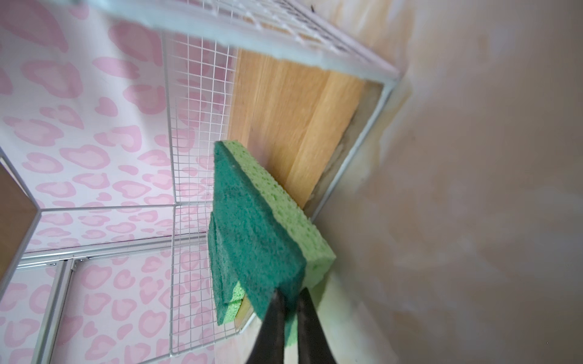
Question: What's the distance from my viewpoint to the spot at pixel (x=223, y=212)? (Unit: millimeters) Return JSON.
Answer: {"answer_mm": 165}

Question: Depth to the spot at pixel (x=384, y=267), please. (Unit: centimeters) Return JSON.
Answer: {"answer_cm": 7.8}

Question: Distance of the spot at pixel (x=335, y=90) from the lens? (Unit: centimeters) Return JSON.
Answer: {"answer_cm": 8.2}

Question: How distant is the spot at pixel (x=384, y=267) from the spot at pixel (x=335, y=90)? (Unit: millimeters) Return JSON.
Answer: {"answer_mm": 68}

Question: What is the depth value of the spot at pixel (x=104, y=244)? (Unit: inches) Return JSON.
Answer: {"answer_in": 26.1}

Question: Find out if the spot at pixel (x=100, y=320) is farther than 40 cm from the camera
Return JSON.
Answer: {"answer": true}

